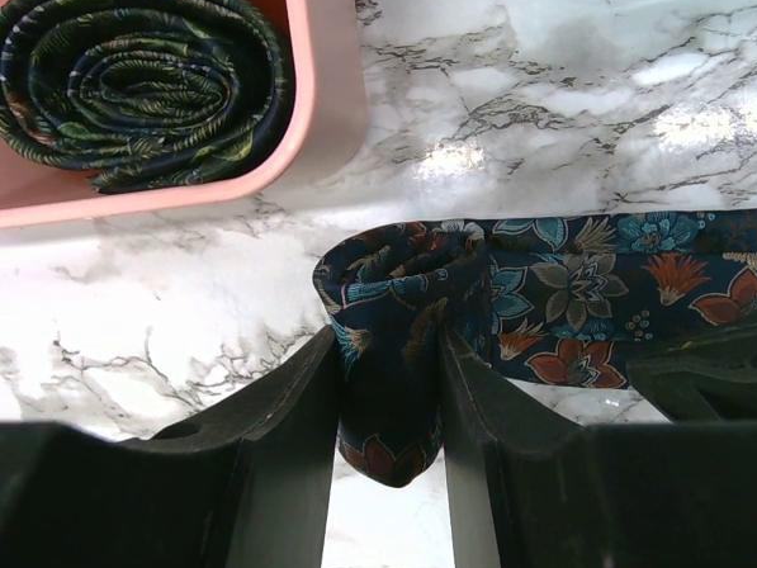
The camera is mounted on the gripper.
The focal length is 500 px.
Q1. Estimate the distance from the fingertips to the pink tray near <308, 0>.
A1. The pink tray near <308, 0> is 9.2 centimeters away.

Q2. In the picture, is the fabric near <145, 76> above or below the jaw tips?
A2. In the picture, the fabric near <145, 76> is above the jaw tips.

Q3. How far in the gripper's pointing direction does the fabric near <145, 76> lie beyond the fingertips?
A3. Estimated 7.7 centimeters.

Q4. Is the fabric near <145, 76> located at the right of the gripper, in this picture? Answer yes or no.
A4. No.

